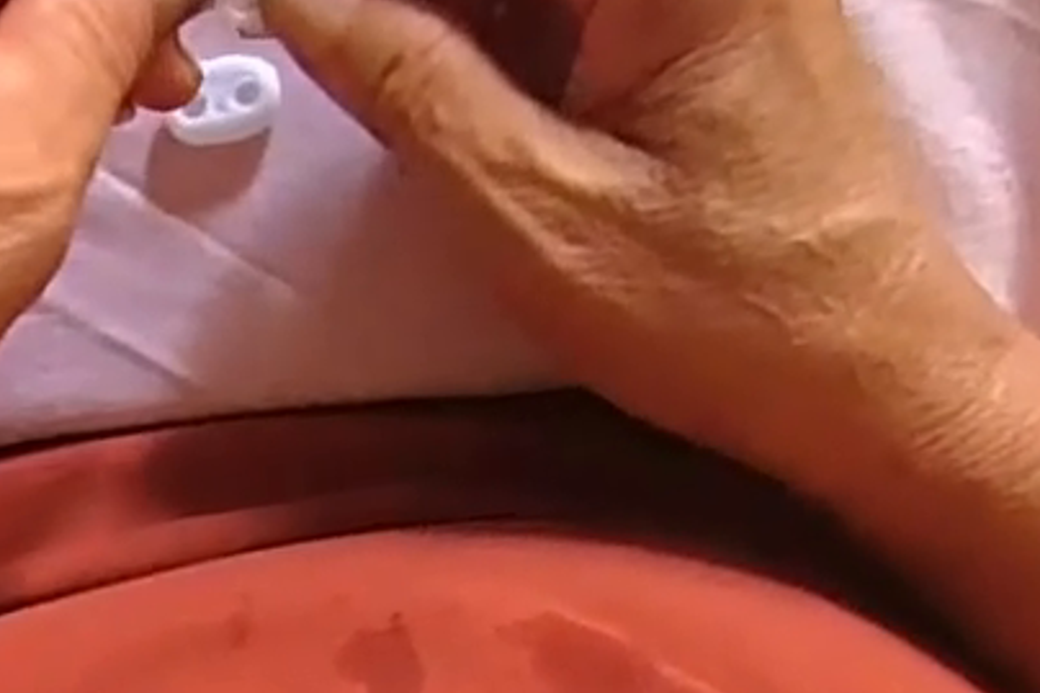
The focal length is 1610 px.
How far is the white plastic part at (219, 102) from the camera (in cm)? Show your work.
Edges: (168, 116), (276, 115)
Actual size: about 2.0 cm
Size in pixels = sqrt((276 - 168)^2 + (116 - 115)^2) = 108 px
Depth = focal length * actual size / size in pixels = 1610 * 2.0 / 108 = 29.8 cm
